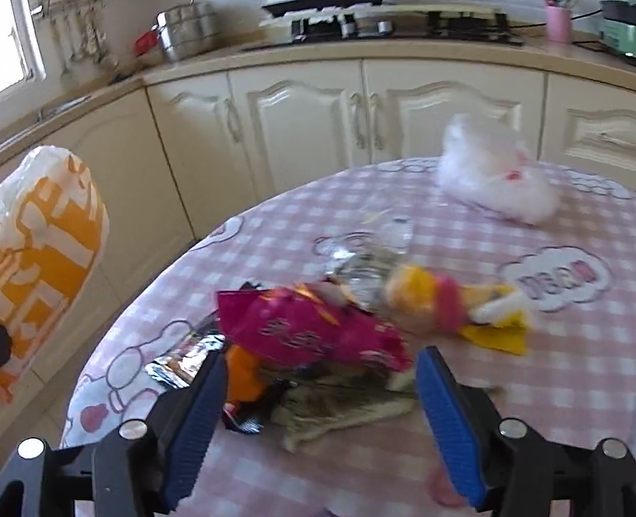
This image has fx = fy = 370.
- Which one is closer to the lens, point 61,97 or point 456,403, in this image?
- It's point 456,403.
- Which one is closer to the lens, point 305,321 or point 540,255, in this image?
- It's point 305,321.
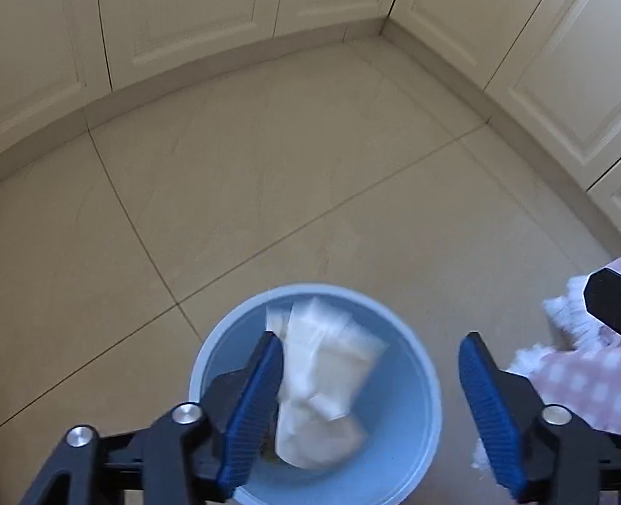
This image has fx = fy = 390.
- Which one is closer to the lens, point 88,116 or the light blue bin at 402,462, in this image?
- It's the light blue bin at 402,462.
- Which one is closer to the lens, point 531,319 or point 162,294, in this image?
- It's point 162,294.
